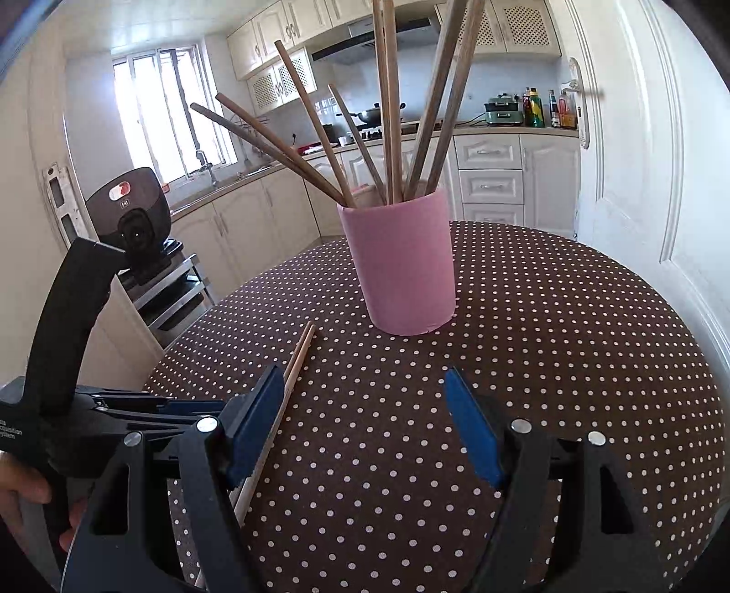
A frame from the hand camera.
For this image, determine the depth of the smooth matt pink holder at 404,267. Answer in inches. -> 7.4 inches or so.
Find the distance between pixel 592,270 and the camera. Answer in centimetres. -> Its depth is about 22.1 centimetres.
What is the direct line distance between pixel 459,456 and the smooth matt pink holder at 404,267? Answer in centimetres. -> It's about 12.3 centimetres.
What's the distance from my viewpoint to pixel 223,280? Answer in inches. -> Approximately 58.9 inches.
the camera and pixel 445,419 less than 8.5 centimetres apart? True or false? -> False.
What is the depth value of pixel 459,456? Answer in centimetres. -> Somewhere near 13.0 centimetres.
